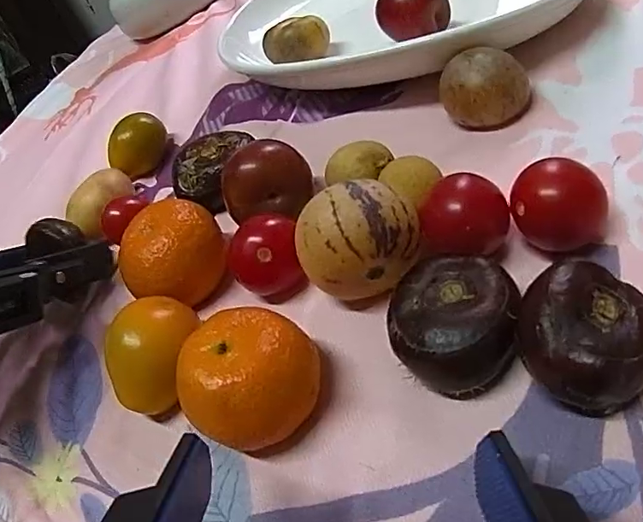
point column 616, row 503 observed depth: 11 centimeters
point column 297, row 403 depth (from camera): 15 centimeters
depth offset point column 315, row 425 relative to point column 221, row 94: -18 centimeters
